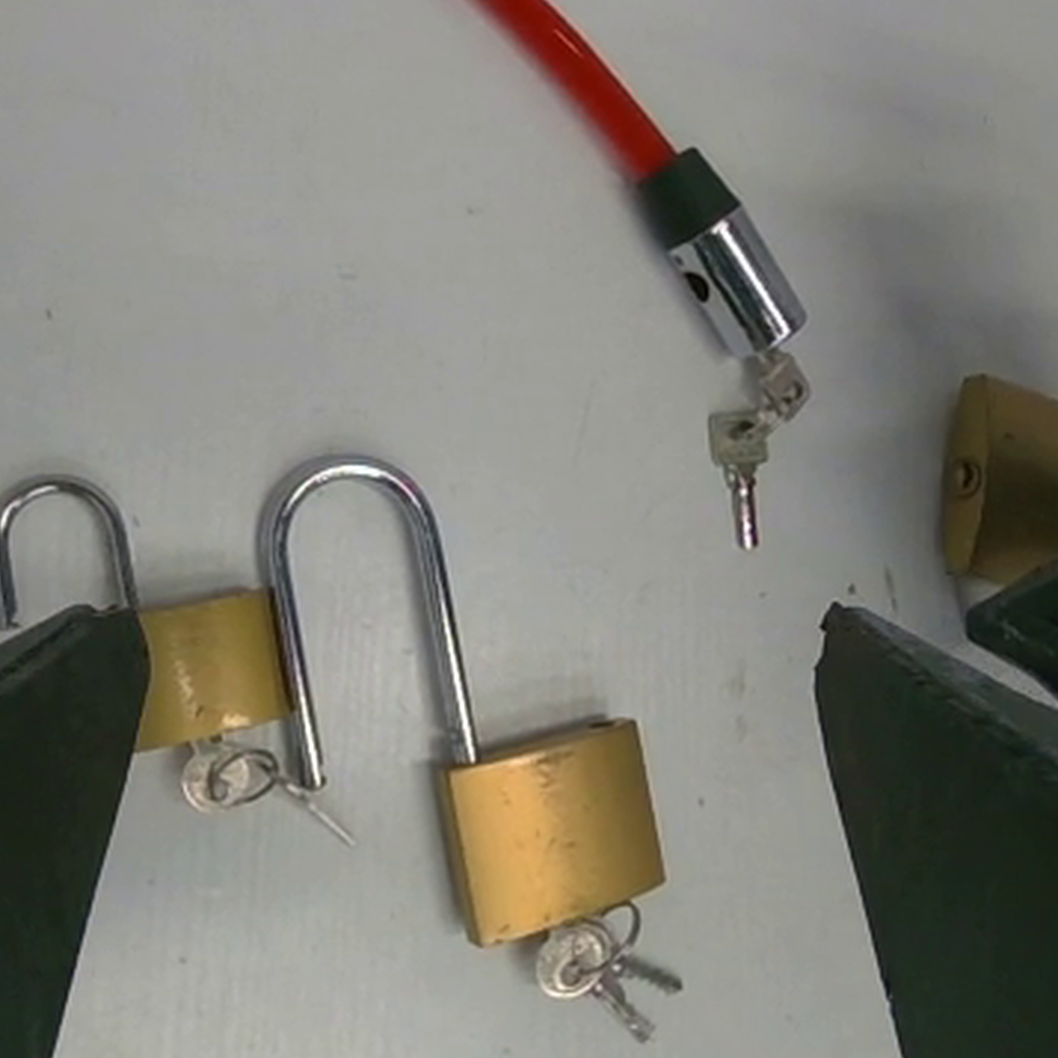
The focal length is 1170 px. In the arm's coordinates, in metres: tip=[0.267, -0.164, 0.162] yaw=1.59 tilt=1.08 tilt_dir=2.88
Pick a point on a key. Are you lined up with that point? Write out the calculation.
Key: at (739, 434)
Spot straight below the gripper: (211, 638)
Gap right in the picture: about 0.157 m
Gap up in the picture: about 0.062 m
Picture right, in the arm's axes = (cos(yaw), sin(yaw)) = (cos(1.59), sin(1.59)) = (-0.019, 1.000)
Picture up, in the arm's axes = (-sin(yaw), cos(yaw)) = (-1.000, -0.019)
Move = gap right * picture right + gap up * picture up = 0.157 * (-0.019, 1.000) + 0.062 * (-1.000, -0.019) = (-0.065, 0.156) m
New position = tip + move = (0.267, -0.164) + (-0.065, 0.156) = (0.202, -0.008) m
Distance to move = sqrt((-0.065)^2 + 0.156^2) = 0.169 m
Lined up (within 0.02 m)? 0.169 >= 0.02, so no
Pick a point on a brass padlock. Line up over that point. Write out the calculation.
Brass padlock: at (552, 849)
Spot straight below the gripper: (211, 638)
Gap right in the picture: about 0.088 m
Gap up in the picture: about -0.053 m
Picture right, in the arm's axes = (cos(yaw), sin(yaw)) = (cos(1.59), sin(1.59)) = (-0.019, 1.000)
Picture up, in the arm's axes = (-sin(yaw), cos(yaw)) = (-1.000, -0.019)
Move = gap right * picture right + gap up * picture up = 0.088 * (-0.019, 1.000) + (-0.053) * (-1.000, -0.019) = (0.051, 0.089) m
New position = tip + move = (0.267, -0.164) + (0.051, 0.089) = (0.318, -0.075) m
Distance to move = sqrt(0.051^2 + 0.089^2) = 0.103 m
Already lined up (within 0.02 m)? 0.103 >= 0.02, so no
